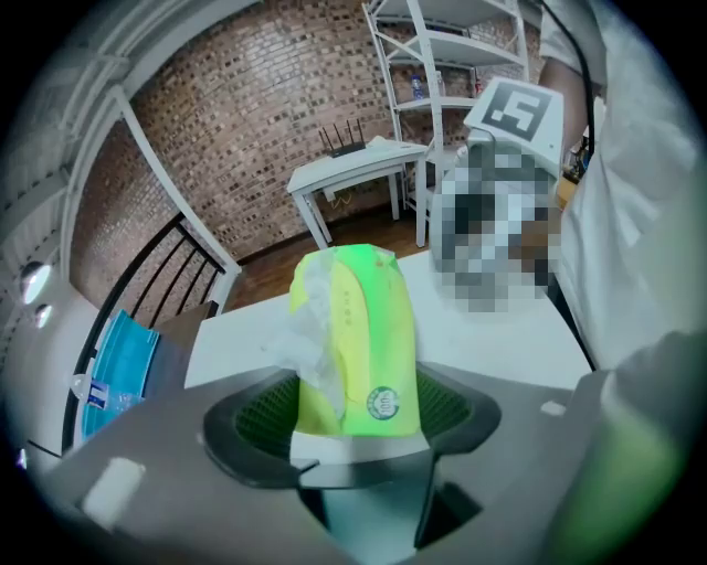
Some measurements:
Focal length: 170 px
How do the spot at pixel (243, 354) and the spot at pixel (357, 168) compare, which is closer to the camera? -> the spot at pixel (243, 354)
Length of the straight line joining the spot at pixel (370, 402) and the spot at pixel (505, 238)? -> around 163 mm
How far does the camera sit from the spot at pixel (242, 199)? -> around 1411 mm
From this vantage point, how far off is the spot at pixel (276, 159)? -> around 1229 mm
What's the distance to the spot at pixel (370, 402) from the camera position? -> around 88 mm
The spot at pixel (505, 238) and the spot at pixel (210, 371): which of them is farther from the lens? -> the spot at pixel (210, 371)
